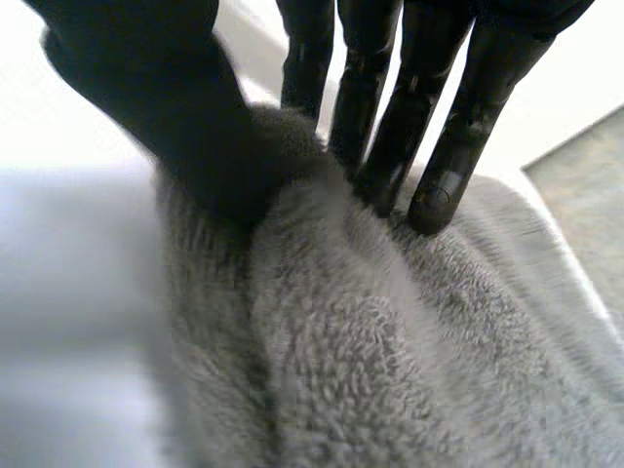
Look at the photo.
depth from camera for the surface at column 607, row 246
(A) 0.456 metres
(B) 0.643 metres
(B) 0.643 metres
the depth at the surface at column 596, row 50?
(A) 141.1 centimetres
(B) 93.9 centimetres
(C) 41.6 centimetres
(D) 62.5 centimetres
(D) 62.5 centimetres
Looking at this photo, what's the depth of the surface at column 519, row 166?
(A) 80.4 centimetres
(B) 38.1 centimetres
(A) 80.4 centimetres
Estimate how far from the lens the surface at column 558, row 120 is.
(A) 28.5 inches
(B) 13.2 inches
(A) 28.5 inches
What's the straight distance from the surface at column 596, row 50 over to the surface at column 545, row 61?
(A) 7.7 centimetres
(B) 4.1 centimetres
(A) 7.7 centimetres
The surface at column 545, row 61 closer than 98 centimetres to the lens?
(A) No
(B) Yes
(B) Yes
